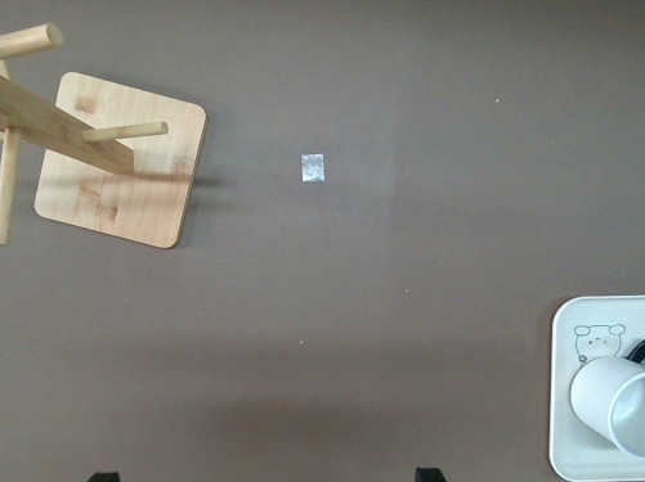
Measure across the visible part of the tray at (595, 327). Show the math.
True size ≈ 21.7 cm
Edges: (630, 296), (630, 480)
Apparent size = 480 - 296 = 184 px
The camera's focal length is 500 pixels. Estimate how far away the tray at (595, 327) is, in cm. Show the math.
Depth = focal length · true size / apparent size = 500 · 21.7 / 184 = 59.0 cm
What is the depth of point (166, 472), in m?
0.581
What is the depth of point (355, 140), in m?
0.548
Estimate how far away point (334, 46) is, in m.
0.538
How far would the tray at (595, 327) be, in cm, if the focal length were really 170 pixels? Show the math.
Depth = focal length · true size / apparent size = 170 · 21.7 / 184 = 20.0 cm
